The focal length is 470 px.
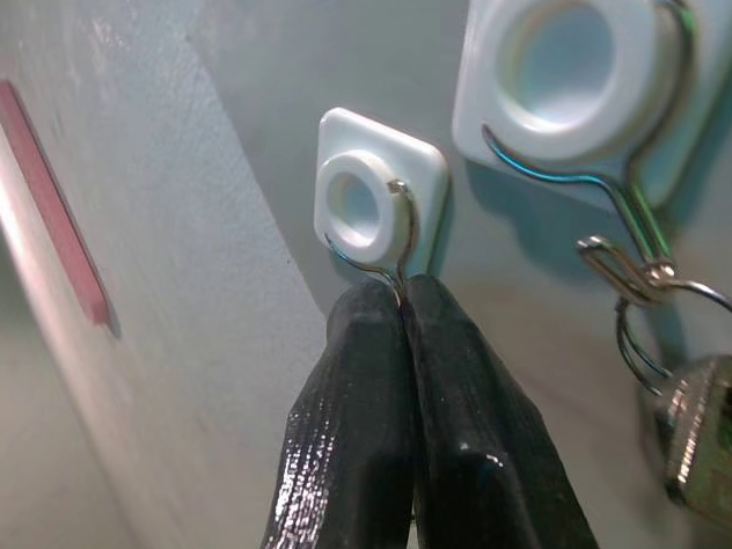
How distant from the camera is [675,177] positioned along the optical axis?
0.223 ft

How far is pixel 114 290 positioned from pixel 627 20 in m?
0.445

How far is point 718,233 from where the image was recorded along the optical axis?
0.222ft

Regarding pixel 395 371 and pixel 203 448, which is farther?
pixel 203 448

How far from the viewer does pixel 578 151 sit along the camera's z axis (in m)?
0.070

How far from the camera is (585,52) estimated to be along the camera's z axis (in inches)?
2.61

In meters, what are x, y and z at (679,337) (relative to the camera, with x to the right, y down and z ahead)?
(0.052, 0.010, 0.077)

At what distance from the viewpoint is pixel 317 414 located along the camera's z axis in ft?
0.203

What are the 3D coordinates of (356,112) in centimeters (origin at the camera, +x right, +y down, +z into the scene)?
(-0.2, -4.0, 11.5)

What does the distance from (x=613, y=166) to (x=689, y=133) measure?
0.010m

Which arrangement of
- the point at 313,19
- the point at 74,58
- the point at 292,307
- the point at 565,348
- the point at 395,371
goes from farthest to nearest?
1. the point at 74,58
2. the point at 292,307
3. the point at 313,19
4. the point at 565,348
5. the point at 395,371

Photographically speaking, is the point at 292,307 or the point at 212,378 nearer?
the point at 292,307

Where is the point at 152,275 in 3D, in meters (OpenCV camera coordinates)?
(-0.142, 0.000, 0.312)

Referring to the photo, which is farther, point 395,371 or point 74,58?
point 74,58

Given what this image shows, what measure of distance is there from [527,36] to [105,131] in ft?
0.904

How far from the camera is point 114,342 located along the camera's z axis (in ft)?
1.663

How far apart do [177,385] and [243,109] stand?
0.269 m

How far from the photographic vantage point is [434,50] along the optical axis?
9.3 cm

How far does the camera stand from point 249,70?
0.469 ft

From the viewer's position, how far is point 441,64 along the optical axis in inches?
3.64

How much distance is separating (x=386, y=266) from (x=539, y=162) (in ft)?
0.163

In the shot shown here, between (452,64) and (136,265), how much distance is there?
0.305m

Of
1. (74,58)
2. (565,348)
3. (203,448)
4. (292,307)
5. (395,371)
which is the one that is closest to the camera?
(395,371)
